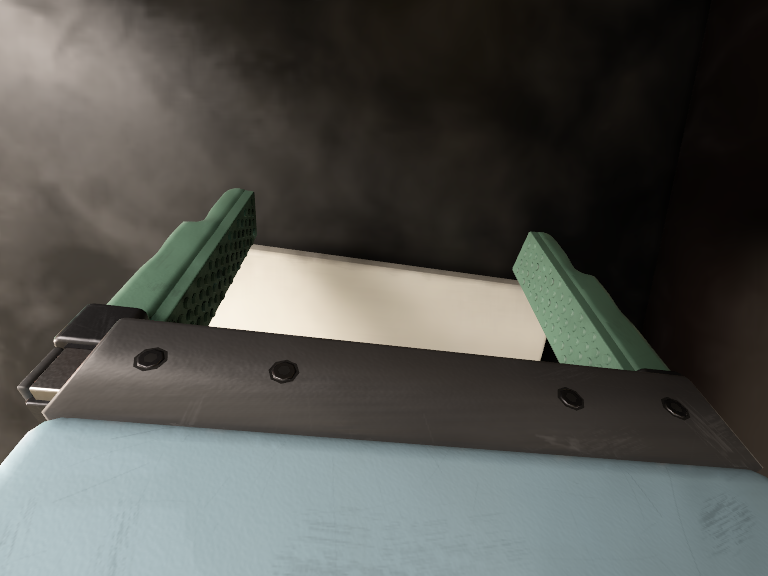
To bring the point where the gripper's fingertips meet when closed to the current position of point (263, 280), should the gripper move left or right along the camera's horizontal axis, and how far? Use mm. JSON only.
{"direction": "left", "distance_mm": 62}

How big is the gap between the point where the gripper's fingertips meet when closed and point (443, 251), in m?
0.055

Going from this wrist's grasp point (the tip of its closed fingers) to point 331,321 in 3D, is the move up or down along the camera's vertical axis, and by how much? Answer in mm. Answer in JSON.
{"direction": "down", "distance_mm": 40}

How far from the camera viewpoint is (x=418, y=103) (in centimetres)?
18.0

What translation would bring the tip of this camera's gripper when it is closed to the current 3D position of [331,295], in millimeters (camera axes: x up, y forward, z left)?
(-27, 28, 30)

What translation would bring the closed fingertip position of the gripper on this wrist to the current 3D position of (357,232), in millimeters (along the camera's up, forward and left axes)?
(7, 41, 18)

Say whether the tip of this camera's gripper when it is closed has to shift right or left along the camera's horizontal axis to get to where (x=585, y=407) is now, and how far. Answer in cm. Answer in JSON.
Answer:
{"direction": "right", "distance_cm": 3.2}

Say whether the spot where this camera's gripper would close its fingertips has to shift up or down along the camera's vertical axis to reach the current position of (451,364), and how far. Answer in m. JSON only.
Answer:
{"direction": "down", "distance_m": 0.037}

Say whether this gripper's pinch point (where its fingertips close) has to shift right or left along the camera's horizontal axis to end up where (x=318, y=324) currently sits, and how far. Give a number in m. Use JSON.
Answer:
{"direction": "left", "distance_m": 0.037}

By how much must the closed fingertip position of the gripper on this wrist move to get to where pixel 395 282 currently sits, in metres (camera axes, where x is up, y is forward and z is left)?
(-0.020, 0.029, -0.002)

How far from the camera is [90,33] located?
6.41 inches

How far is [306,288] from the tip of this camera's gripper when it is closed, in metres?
0.054

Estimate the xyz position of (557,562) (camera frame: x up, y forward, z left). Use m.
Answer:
(-0.033, 0.043, -0.021)

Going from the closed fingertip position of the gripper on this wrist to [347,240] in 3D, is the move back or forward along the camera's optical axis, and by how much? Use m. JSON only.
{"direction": "forward", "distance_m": 0.042}

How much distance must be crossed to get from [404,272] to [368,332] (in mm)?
36

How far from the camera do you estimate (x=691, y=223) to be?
0.186m

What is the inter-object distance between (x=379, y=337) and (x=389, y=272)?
0.034 metres

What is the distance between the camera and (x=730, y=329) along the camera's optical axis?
16.6 centimetres

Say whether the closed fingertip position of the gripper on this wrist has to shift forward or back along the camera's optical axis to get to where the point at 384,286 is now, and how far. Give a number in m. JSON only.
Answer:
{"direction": "forward", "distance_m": 0.029}

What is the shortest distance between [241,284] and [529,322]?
5.78 inches
